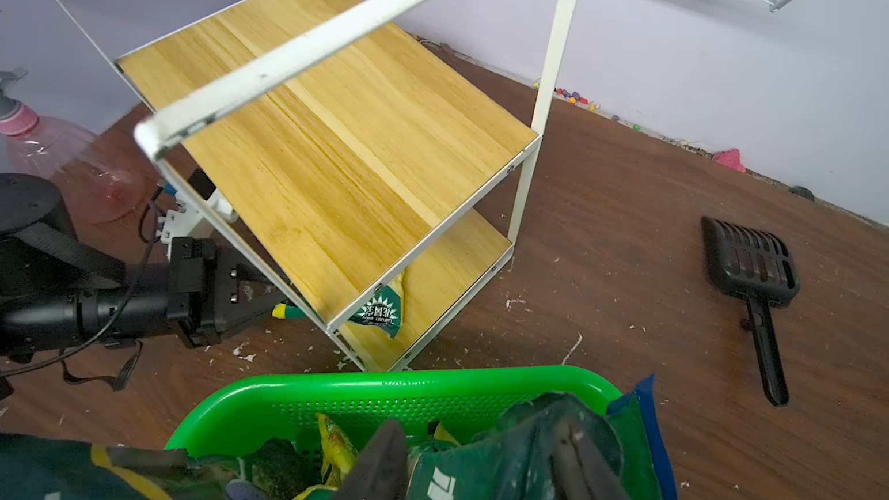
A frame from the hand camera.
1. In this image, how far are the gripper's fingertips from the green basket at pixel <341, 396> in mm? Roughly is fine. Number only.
265
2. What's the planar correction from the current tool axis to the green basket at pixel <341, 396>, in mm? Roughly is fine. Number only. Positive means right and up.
[-114, -174]
